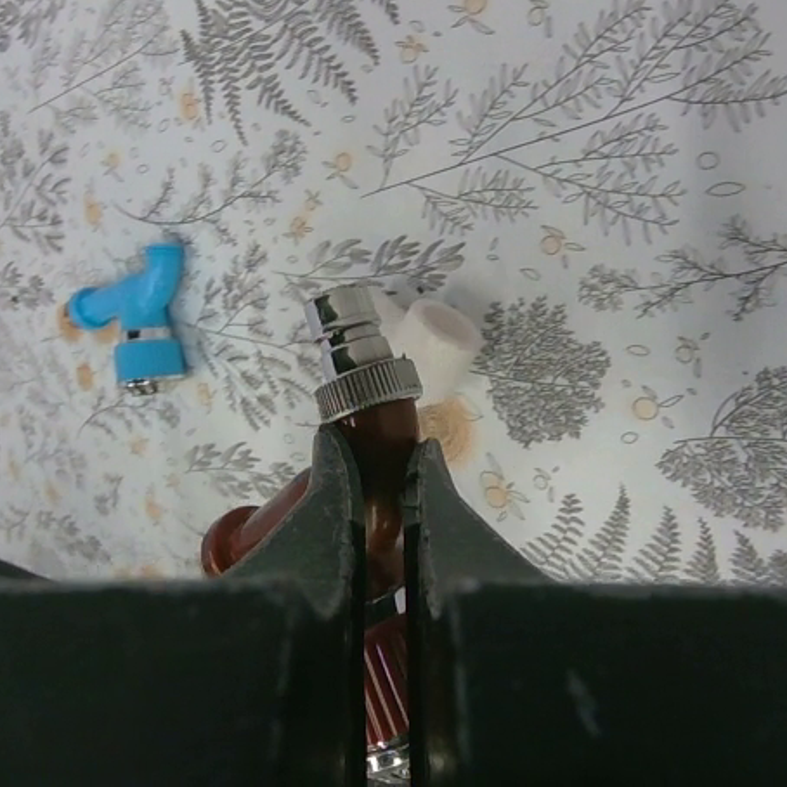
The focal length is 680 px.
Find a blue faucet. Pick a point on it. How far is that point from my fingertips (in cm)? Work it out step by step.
Where the fingertips would meet: pixel (389, 453), depth ≈ 14.9 cm
Blue faucet: pixel (149, 357), depth ≈ 38.0 cm
Ahead = object depth - fingertip depth = 38.0 - 14.9 = 23.1 cm
Right of the fingertips ≈ -13.8 cm
Down from the fingertips ≈ -2.6 cm
Straight-line distance = √(ahead² + right² + down²) = √(23.1² + (-13.8)² + (-2.6)²) = 27.0 cm
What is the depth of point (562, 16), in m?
0.242
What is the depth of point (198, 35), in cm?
34.3
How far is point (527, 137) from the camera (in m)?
0.259
